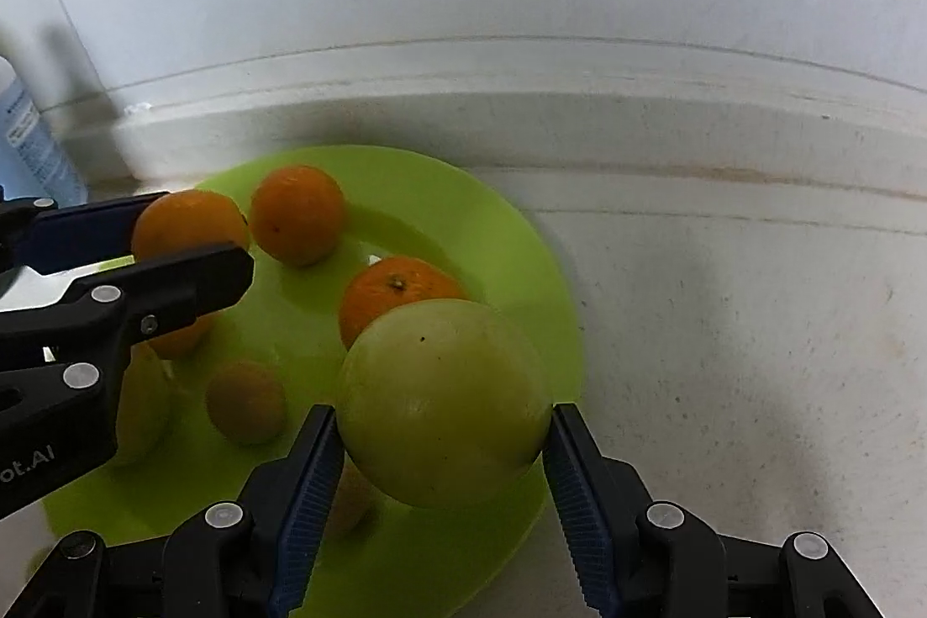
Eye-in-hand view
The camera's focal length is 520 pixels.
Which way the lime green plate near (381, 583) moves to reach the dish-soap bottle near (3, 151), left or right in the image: left.
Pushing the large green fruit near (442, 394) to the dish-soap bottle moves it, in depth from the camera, farther
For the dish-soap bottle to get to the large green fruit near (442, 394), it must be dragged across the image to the right.
